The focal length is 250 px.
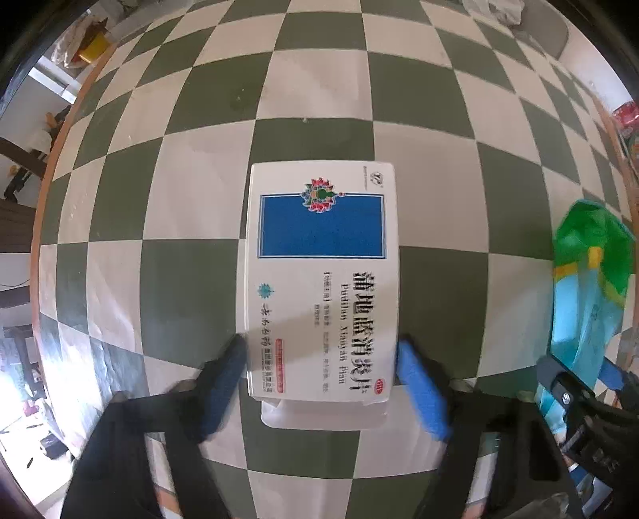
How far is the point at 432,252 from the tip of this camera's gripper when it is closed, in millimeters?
85

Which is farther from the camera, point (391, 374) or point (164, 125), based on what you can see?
point (164, 125)

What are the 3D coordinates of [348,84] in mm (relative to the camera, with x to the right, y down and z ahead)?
(21, -143, 142)

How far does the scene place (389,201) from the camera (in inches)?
4.20

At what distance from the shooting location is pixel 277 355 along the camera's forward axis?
106 mm

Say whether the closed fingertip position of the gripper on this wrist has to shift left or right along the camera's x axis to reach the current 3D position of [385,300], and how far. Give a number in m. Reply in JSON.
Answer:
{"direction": "right", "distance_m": 0.029}

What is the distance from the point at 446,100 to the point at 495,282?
0.149 meters

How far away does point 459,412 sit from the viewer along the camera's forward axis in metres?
0.061

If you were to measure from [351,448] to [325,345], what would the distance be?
0.307 ft

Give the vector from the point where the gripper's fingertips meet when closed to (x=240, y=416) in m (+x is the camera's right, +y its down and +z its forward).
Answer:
(-0.054, 0.062, 0.008)

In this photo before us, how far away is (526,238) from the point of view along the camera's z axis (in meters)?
0.141

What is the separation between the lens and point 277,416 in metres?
0.118

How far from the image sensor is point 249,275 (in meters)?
0.105

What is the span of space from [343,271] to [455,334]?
0.313ft

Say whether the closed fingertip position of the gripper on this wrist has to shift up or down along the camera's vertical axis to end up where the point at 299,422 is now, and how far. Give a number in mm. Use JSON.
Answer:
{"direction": "down", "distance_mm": 49}

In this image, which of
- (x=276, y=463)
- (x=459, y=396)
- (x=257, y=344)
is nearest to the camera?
(x=459, y=396)

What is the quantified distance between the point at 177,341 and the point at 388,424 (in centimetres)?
15.3

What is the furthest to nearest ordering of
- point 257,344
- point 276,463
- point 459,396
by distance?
point 276,463 → point 257,344 → point 459,396

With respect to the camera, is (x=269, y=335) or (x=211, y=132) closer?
(x=269, y=335)

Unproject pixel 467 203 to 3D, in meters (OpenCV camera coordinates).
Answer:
(0.101, -0.048, 0.142)

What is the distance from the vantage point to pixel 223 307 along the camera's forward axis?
0.143 meters

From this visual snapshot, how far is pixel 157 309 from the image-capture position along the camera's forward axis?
0.469ft

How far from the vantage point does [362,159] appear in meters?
0.143

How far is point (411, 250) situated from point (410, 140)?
77mm

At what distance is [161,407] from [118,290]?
13.7cm

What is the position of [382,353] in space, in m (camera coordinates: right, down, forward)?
(0.029, 0.037, 0.107)

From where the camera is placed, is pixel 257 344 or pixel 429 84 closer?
pixel 257 344
